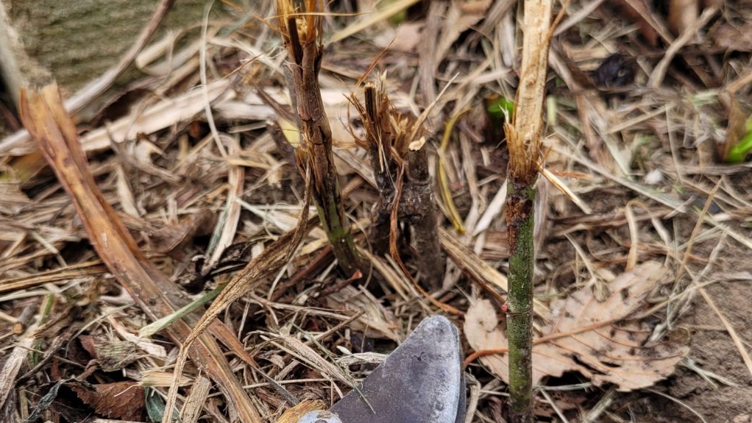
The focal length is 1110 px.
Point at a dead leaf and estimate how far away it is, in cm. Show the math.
Pixel: (589, 335)
Endpoints: (469, 341), (686, 346)
Span in pixels = sqrt((686 - 469)^2 + (346 - 341)^2) = 217 px
Actual span: about 4.9 cm
Distance = focal length * actual span / span in pixels = 1110 * 4.9 / 217 = 25.1 cm
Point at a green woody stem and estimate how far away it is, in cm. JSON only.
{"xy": [519, 301], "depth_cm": 22.0}
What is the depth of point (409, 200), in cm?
24.3
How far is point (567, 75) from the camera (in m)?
0.304
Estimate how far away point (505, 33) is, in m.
0.305
